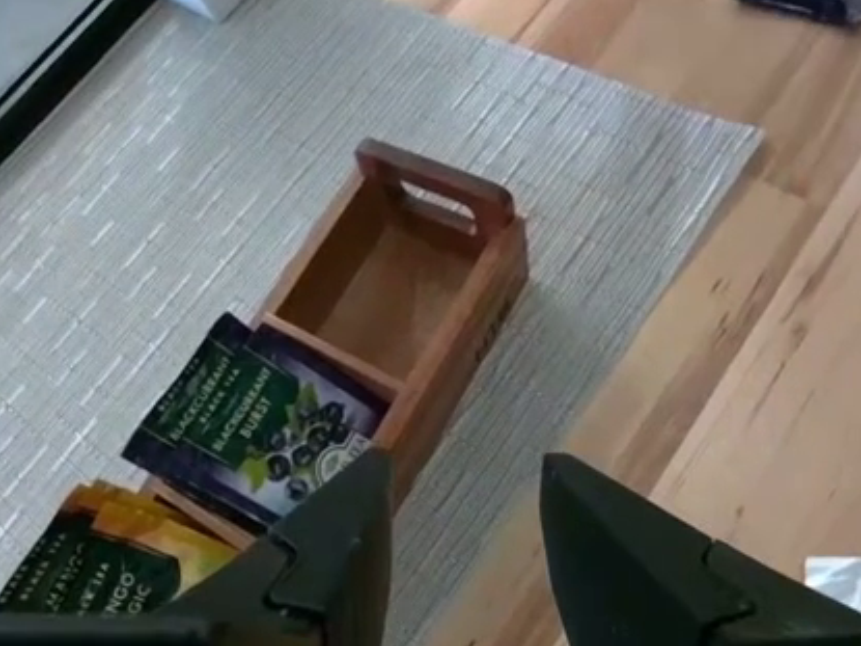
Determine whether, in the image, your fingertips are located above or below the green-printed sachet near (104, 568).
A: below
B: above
B
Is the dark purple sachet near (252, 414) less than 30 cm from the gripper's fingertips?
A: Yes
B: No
A
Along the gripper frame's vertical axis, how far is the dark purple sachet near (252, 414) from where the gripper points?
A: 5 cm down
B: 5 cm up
A
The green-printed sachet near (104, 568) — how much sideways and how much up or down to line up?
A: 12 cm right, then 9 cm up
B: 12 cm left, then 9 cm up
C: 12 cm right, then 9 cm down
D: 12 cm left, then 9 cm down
D
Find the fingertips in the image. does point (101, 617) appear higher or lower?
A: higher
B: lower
B
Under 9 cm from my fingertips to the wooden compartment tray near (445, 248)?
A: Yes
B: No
B
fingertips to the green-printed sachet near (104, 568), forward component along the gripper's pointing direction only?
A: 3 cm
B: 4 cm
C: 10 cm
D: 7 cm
C
